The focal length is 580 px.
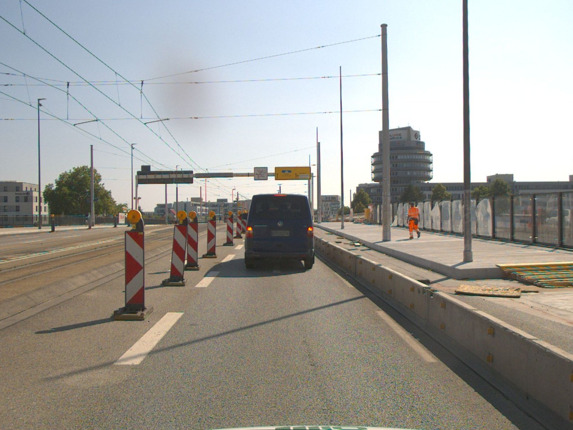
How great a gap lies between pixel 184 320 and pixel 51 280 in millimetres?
4568

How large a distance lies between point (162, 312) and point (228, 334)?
1960 millimetres

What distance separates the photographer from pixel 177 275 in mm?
12186

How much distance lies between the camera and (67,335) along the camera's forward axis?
7.16 metres

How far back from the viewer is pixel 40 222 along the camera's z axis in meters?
57.3

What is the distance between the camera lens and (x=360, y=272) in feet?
41.4

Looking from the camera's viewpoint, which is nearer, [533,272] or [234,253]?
[533,272]

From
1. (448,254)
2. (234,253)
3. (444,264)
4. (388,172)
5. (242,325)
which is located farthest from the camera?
(388,172)

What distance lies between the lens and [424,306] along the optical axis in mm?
7992

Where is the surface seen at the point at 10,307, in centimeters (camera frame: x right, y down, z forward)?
(-402, 129, 847)

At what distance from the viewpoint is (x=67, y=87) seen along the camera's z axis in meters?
26.6

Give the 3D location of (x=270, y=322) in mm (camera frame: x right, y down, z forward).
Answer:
(-216, 1428, 8097)

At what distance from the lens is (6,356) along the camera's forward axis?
20.2ft

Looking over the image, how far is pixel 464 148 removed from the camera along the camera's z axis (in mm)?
15819

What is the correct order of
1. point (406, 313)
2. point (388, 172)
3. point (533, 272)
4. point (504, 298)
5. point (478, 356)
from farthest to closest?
point (388, 172)
point (533, 272)
point (504, 298)
point (406, 313)
point (478, 356)

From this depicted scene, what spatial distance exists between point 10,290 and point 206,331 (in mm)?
4772

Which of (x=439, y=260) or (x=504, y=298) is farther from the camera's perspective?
(x=439, y=260)

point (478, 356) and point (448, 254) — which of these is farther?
point (448, 254)

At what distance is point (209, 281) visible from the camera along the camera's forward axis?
12.9 meters

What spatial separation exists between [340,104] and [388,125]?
18616mm

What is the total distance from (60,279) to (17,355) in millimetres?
5715

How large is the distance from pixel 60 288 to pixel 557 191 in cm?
1656

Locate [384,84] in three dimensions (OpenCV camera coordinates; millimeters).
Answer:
(4612, -5831, 27076)
